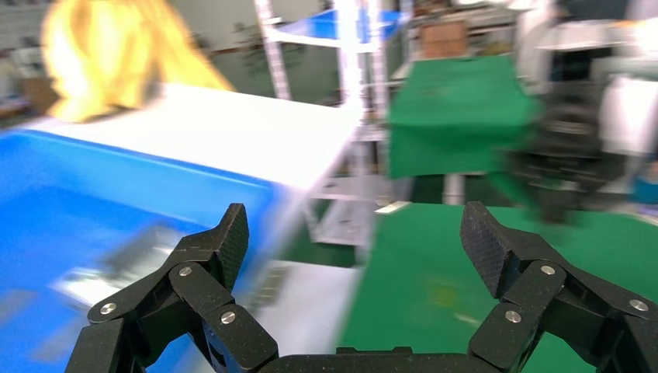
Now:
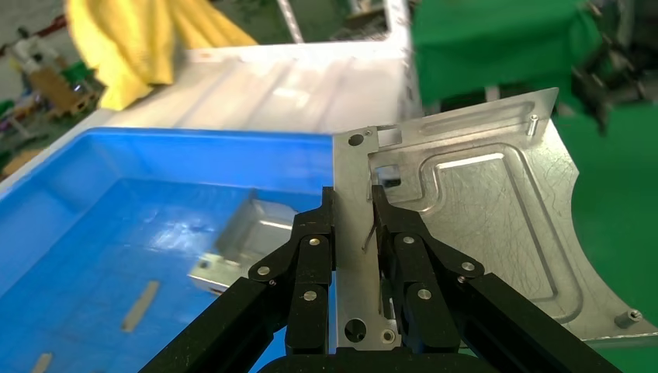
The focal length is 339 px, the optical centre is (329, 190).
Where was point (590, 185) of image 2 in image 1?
hidden
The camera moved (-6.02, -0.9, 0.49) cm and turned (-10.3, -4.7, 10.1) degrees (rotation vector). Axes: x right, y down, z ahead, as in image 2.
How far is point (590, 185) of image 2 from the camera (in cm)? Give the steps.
Same point in image 1: hidden, so can't triangulate
Estimated depth ≈ 55.8 cm
